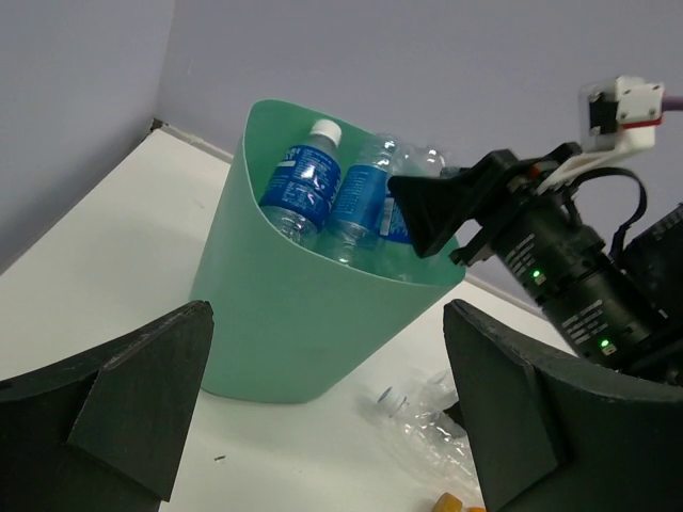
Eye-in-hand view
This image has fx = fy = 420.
> Does shifting the gripper rightward move it toward the blue-labelled bottle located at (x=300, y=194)?
(A) Yes
(B) No
B
> Is it more than 0.18 m in a straight line from the gripper's fingertips to the white cap located at (x=328, y=128)?
(A) No
(B) Yes
B
> Toward which side of the picture must the mint-green bin located at (x=300, y=317) be pushed to come into line with the gripper?
(A) left
(B) right
B
